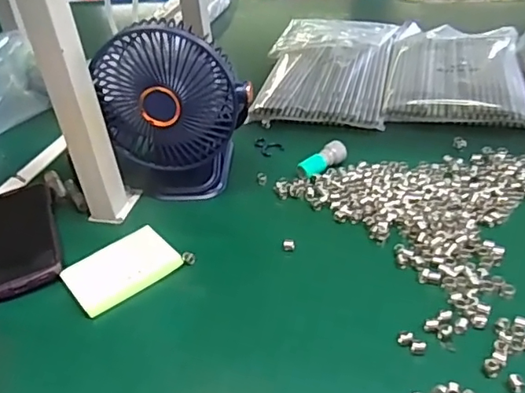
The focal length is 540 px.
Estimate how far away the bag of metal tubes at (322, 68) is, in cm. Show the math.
Opposite edges: (247, 121), (417, 26)
Real size: about 29.7 cm
Size in the image = sqrt((417 - 247)^2 + (121 - 26)^2) = 195 px
Distance from the camera = focal length * real size / size in the image = 540 * 29.7 / 195 = 82.2 cm
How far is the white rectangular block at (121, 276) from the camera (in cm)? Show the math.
Opposite edges: (73, 296), (167, 243)
Real size: about 10.0 cm
Size in the image = sqrt((167 - 73)^2 + (296 - 243)^2) = 108 px
Distance from the camera = focal length * real size / size in the image = 540 * 10.0 / 108 = 50.0 cm
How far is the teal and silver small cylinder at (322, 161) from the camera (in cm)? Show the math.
Opposite edges: (298, 173), (345, 146)
Real size: about 6.1 cm
Size in the image = sqrt((345 - 298)^2 + (173 - 146)^2) = 54 px
Distance from the camera = focal length * real size / size in the image = 540 * 6.1 / 54 = 61.0 cm
